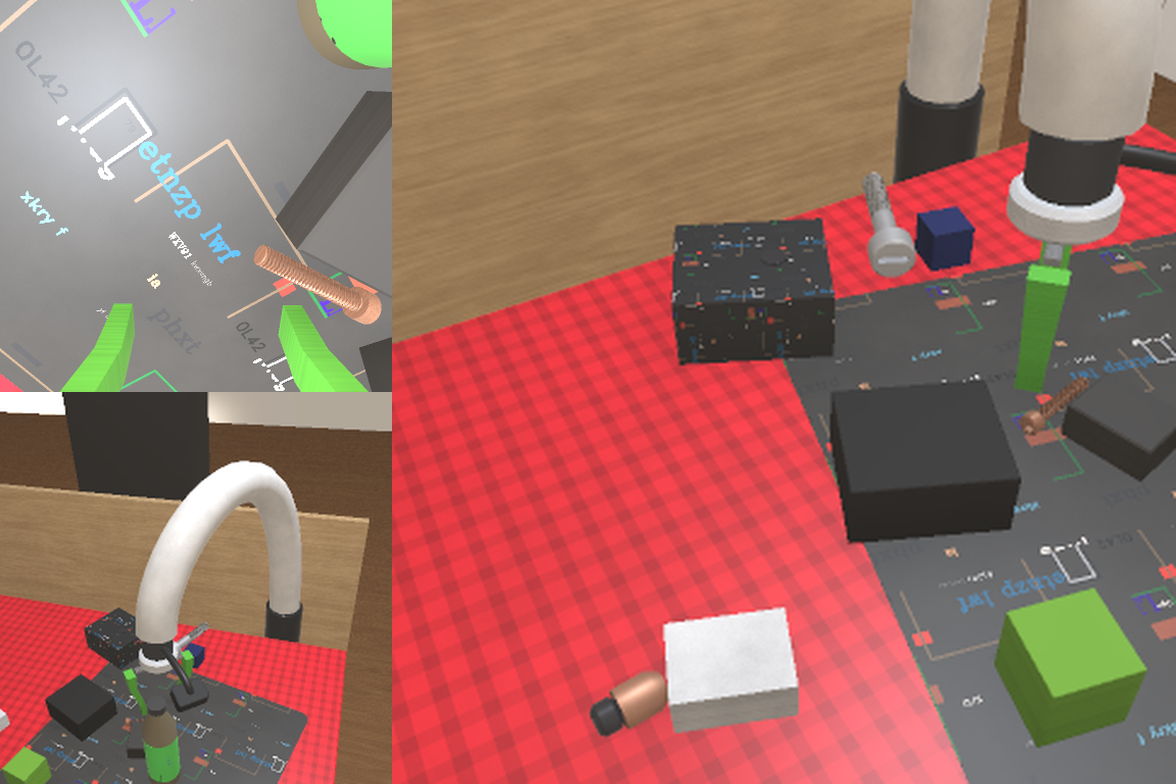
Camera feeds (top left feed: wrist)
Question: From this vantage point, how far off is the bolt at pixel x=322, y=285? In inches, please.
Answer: 5.3 in

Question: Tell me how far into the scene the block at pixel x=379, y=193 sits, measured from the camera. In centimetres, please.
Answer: 10.1 cm

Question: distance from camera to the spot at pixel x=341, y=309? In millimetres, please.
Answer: 156 mm

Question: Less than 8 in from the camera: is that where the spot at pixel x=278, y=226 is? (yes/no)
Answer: Yes

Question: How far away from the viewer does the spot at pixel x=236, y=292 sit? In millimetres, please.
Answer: 149 mm

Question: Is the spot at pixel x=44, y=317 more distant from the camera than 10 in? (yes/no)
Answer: No

